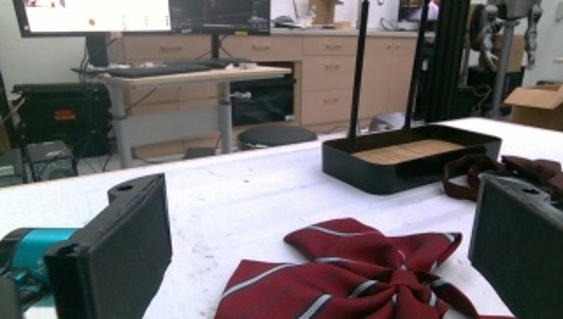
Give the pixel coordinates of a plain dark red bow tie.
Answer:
[537,179]

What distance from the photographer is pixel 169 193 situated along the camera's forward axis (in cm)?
35.3

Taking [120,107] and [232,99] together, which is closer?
[120,107]

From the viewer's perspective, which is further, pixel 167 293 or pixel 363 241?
pixel 363 241

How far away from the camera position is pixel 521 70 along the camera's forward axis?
3.500 meters

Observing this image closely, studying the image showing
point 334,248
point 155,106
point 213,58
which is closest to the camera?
point 334,248

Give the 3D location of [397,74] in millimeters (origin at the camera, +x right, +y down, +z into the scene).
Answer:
(1013, -742, 3366)

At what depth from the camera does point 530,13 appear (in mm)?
3091

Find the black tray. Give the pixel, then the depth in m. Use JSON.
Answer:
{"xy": [411, 170], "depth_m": 0.356}

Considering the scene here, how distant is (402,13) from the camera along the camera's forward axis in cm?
355.5

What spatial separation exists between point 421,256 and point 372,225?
0.250ft

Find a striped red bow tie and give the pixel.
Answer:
[365, 297]

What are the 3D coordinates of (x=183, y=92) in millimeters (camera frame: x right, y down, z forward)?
(-647, -442, 2535)

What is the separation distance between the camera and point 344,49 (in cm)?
307.8

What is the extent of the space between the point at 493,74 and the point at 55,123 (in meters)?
3.541

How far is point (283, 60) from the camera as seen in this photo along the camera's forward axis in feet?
9.345

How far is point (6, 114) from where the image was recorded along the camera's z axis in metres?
2.339

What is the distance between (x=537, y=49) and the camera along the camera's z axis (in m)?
3.734

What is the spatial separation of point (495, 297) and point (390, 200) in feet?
0.456

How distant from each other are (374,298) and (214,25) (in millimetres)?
1895
